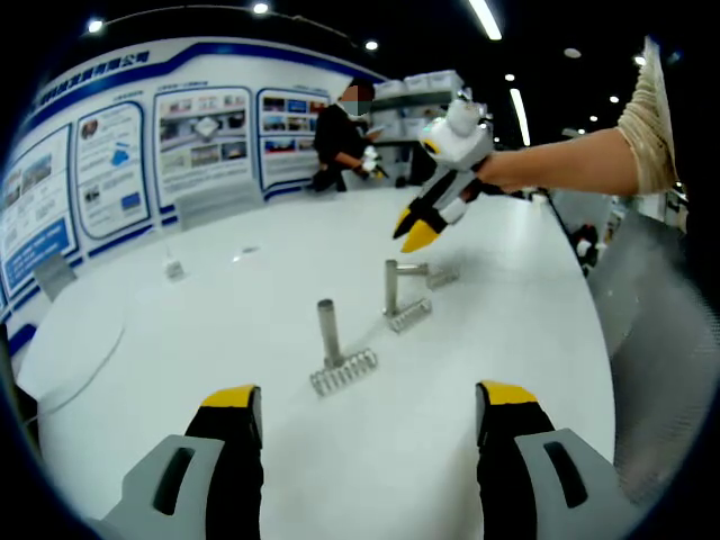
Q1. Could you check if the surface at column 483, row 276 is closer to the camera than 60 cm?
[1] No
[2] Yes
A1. [2]

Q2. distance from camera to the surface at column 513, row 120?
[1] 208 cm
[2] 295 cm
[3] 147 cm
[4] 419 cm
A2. [2]

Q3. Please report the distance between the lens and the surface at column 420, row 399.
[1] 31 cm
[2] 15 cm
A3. [2]

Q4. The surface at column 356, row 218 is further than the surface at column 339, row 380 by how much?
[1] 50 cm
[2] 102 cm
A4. [1]

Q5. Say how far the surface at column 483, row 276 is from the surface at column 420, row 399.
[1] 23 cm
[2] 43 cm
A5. [1]

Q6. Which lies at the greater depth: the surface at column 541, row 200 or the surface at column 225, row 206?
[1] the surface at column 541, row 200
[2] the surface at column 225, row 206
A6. [1]

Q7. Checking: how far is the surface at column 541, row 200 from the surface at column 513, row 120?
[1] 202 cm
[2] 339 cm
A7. [2]

